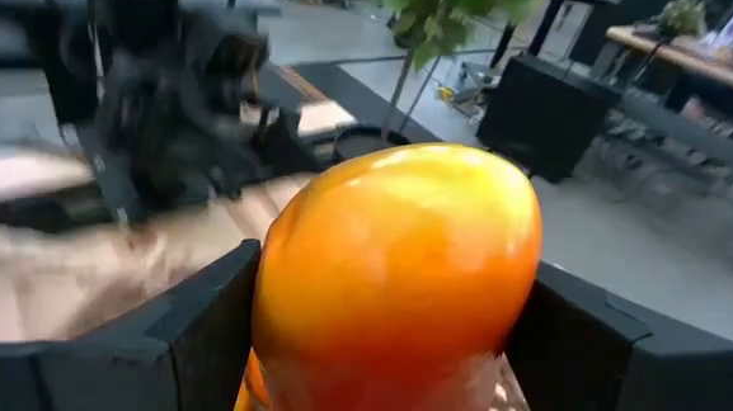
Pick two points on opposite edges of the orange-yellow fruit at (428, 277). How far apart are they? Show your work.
True span: about 5.6 cm
Edge pixels: (257, 277), (535, 277)
Apparent span = 535 - 257 = 278 px
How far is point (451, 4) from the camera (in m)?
0.38
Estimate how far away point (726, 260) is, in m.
2.17
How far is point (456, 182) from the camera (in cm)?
7.8
